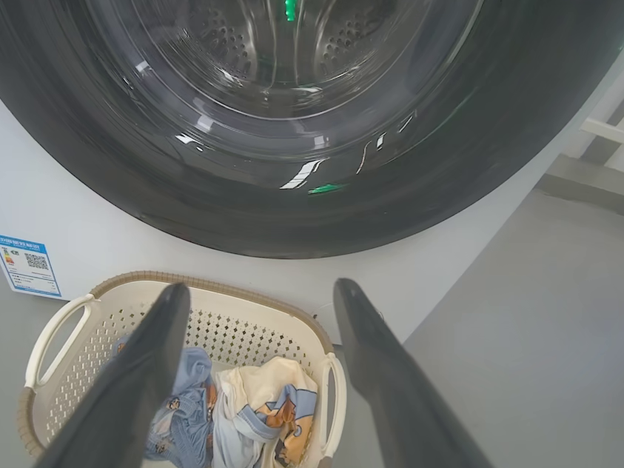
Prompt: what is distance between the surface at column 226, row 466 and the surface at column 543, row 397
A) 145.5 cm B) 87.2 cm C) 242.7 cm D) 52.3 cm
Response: D

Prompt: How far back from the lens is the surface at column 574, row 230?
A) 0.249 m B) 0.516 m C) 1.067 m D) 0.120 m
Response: C

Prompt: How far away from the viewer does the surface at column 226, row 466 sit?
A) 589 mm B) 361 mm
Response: B

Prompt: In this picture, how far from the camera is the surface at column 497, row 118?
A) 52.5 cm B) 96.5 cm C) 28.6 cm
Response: C

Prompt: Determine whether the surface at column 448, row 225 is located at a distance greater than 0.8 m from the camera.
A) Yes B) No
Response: B

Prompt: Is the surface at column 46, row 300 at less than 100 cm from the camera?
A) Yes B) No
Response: A

